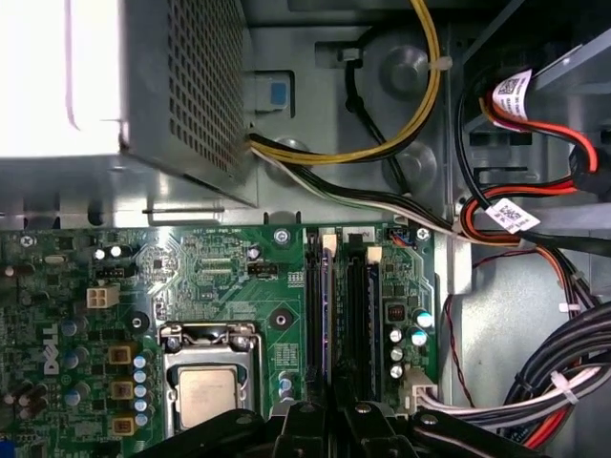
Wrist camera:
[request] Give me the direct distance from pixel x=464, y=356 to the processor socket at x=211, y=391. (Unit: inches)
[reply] 5.4
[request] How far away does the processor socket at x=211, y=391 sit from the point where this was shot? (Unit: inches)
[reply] 7.5
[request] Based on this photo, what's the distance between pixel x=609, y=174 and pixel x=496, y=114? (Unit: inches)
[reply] 1.7
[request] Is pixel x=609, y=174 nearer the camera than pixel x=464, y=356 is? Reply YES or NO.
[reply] YES
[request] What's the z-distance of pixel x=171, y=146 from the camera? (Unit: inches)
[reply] 2.9
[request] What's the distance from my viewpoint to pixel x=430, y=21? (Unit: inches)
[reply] 5.4
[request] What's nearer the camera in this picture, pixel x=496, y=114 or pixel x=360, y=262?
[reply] pixel x=496, y=114
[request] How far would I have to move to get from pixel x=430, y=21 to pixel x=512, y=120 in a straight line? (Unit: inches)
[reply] 1.9
